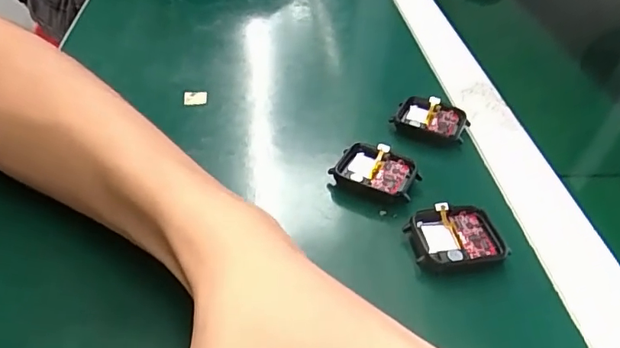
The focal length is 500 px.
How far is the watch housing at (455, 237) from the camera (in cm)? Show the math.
Edges: (409, 240), (503, 240)
Physical size ~ 4.9 cm
Apparent size = 503 - 409 = 94 px
Depth = focal length * physical size / apparent size = 500 * 4.9 / 94 = 26.1 cm
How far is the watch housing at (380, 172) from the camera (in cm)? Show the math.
Edges: (335, 164), (410, 200)
Physical size ~ 4.9 cm
Apparent size = sqrt((410 - 335)**2 + (200 - 164)**2) = 83 px
Depth = focal length * physical size / apparent size = 500 * 4.9 / 83 = 29.5 cm
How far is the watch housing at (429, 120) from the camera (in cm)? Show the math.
Edges: (396, 112), (462, 142)
Physical size ~ 5.0 cm
Apparent size = sqrt((462 - 396)**2 + (142 - 112)**2) = 72 px
Depth = focal length * physical size / apparent size = 500 * 5.0 / 72 = 34.7 cm
